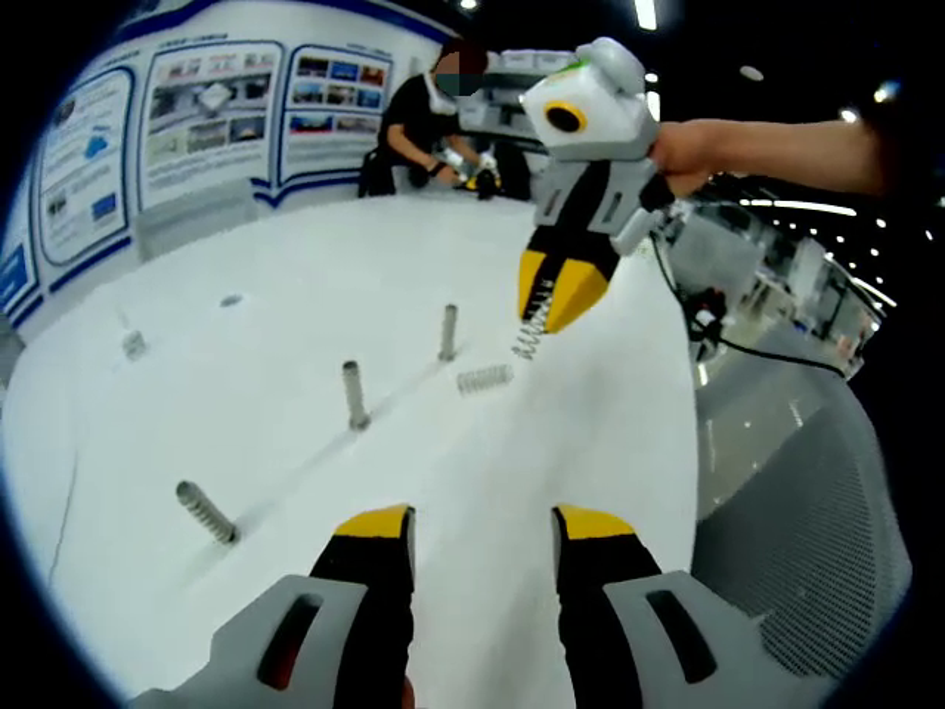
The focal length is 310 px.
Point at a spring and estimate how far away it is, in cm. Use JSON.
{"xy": [490, 377], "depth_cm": 29.9}
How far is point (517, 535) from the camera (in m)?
0.18
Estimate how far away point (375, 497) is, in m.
0.18
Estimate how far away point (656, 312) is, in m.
0.54
